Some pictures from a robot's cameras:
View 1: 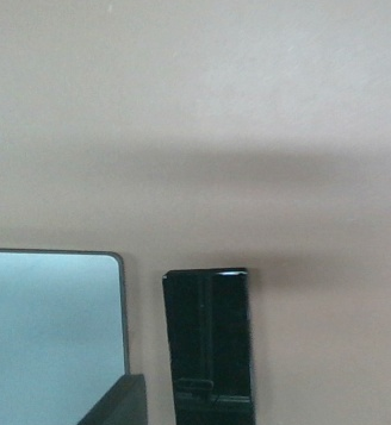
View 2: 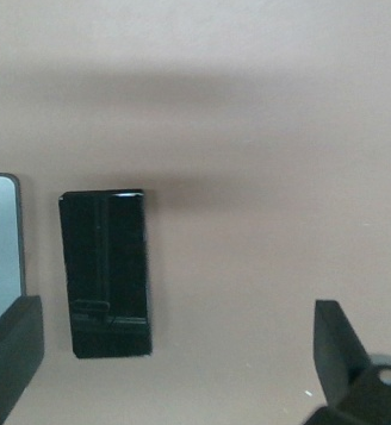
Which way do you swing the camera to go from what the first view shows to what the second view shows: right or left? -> right
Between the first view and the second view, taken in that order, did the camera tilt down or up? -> down
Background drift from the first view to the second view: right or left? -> left
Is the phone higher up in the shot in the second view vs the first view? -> yes
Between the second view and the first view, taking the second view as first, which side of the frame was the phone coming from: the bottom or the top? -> the top
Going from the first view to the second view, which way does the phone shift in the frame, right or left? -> left
